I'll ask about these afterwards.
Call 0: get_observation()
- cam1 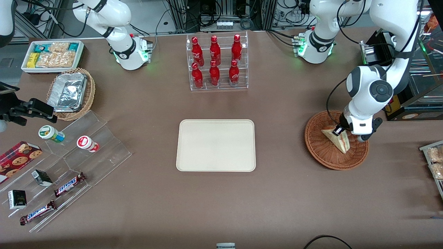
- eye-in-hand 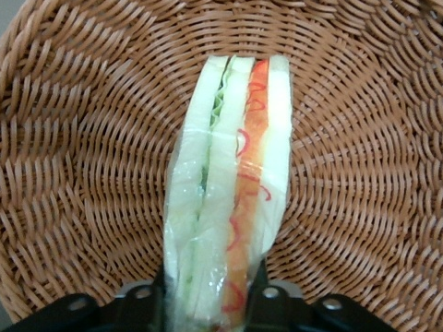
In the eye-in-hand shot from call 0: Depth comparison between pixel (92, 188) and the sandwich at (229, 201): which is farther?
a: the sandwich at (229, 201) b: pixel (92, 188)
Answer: b
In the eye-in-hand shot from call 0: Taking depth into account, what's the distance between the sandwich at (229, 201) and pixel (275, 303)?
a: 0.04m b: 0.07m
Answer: a
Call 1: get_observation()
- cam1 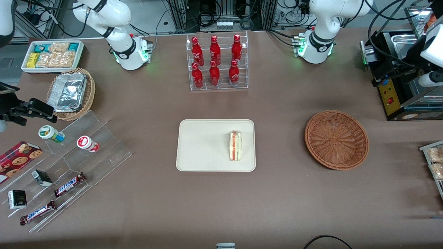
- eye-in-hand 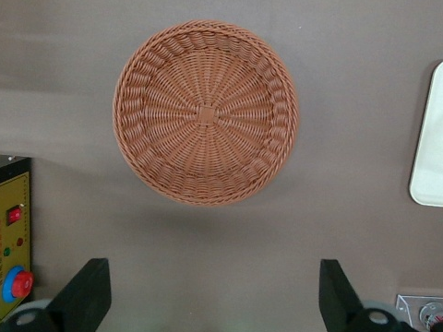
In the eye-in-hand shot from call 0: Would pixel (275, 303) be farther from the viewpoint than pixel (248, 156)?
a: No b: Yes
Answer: a
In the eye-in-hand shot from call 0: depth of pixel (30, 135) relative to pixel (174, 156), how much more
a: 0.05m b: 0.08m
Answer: a
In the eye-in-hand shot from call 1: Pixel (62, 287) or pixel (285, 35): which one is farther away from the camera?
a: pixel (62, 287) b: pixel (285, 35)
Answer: a
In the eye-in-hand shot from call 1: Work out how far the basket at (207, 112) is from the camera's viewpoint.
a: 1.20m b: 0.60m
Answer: b
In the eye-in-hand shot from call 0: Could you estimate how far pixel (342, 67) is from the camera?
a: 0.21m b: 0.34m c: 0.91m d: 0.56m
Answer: a
